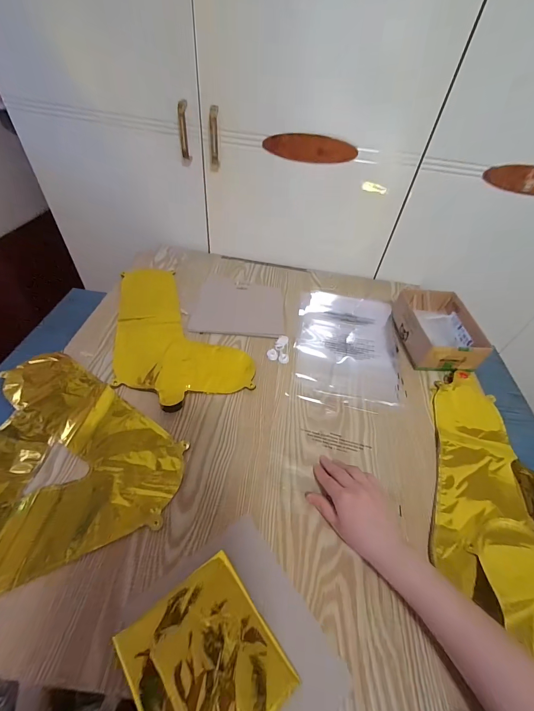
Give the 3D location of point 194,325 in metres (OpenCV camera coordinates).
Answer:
(-0.155, -0.065, 0.637)

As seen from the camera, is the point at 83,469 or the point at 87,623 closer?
the point at 87,623

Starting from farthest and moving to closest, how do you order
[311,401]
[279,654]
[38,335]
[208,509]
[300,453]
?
[38,335] > [311,401] > [300,453] > [208,509] > [279,654]

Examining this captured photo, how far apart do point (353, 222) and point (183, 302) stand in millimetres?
466

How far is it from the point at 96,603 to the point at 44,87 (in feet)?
3.63

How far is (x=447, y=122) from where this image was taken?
1.898 feet

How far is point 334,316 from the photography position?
2.251 ft

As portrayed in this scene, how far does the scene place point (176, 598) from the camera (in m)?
0.33

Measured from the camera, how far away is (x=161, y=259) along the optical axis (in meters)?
0.79

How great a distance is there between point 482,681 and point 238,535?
0.27 metres

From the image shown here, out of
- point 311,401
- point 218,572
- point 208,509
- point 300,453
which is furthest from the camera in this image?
point 311,401

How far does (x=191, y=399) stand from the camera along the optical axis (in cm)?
51.3

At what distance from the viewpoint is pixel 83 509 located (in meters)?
0.39

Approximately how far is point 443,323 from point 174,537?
0.65 meters

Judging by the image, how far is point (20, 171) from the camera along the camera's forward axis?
1.02m

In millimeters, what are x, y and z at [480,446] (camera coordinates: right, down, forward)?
(346, 148, 484)

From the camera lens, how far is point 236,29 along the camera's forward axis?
1.776ft

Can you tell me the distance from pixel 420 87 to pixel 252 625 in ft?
2.87

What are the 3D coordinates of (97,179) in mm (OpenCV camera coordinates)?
(-526, -549, 930)

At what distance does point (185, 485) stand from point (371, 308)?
55.4 cm

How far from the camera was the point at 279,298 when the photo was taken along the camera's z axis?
72.5 cm

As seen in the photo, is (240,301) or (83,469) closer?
(83,469)
